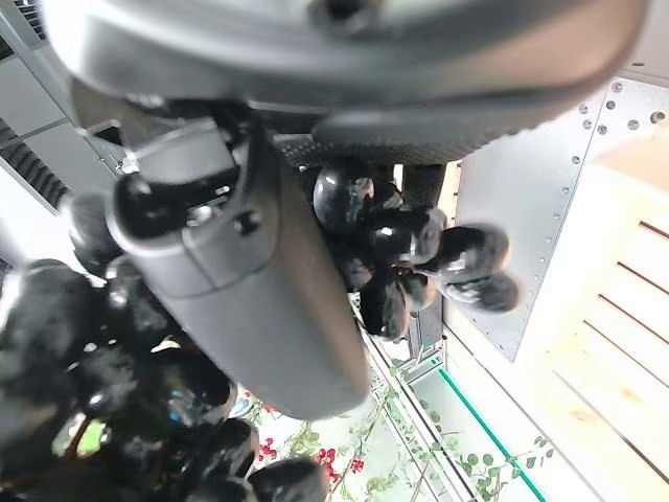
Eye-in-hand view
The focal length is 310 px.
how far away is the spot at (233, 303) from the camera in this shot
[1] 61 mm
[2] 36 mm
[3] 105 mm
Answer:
1
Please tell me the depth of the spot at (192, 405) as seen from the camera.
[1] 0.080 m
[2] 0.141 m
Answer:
1
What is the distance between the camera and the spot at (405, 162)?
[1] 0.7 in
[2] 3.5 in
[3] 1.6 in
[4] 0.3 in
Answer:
2
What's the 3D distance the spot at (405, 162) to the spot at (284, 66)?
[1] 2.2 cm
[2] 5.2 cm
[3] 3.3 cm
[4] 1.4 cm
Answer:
2
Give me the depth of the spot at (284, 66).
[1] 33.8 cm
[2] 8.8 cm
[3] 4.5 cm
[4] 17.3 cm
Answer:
3
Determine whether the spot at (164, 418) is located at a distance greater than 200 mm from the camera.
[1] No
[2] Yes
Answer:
1
